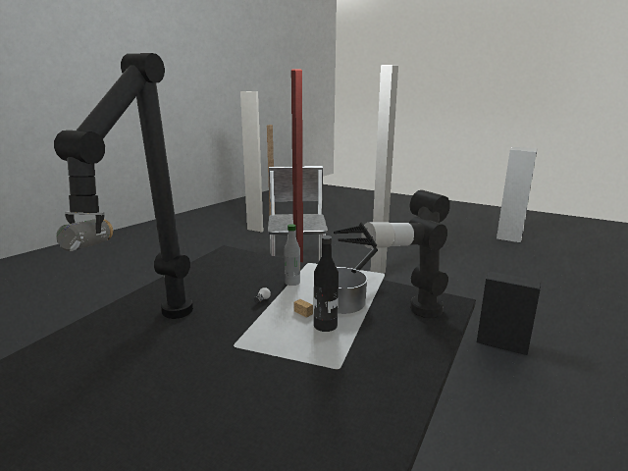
Q1. What's the distance to the bottle seen at (291, 258) from the camera position? Report lengths in meters. A rough figure will do. Answer in a sentence.
A1. Its depth is about 1.7m.

Q2. Does the gap between the lens and the box seen at (303, 308) exceed 0.7m? Answer yes or no.
A2. yes

Q3. Please tell me the depth of the jar seen at (82, 235) as seen from the camera. Report lengths in meters. A rough figure will do. Answer in a sentence.
A3. That's 1.1m.

Q4. Give the depth of pixel (154, 77) relative to the camera. Report lengths in meters. A rough figure will do. Answer in a sentence.
A4. Pixel (154, 77) sits about 1.2m away.

Q5. Is pixel (158, 144) nearer than 0.6m to the camera or not? Answer yes or no.
A5. no

